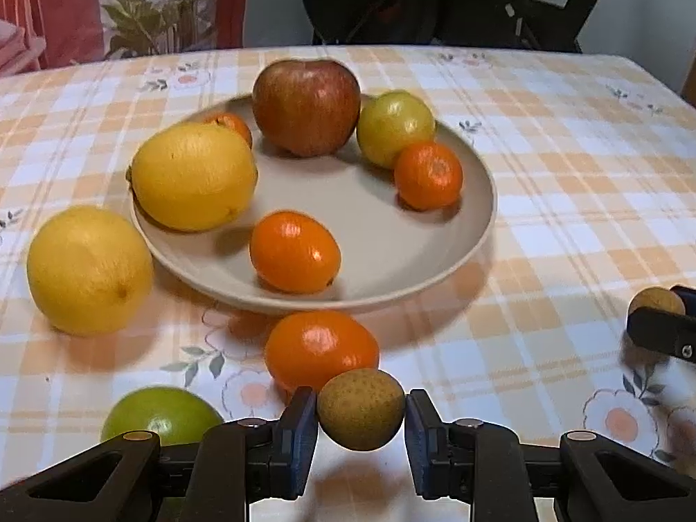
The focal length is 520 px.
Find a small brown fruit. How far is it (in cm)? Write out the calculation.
Location: (362, 401)
Opposite edges: (360, 368), (360, 451)
Size in the image = 451 - 368 = 83 px
Physical size ≈ 2.4 cm
Distance = focal length * physical size / size in the image = 520 * 2.4 / 83 = 15.0 cm
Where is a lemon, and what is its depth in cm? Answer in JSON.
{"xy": [89, 266], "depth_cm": 18.5}
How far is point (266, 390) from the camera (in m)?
0.207
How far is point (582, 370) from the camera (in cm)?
22.3
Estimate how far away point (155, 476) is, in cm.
9.0
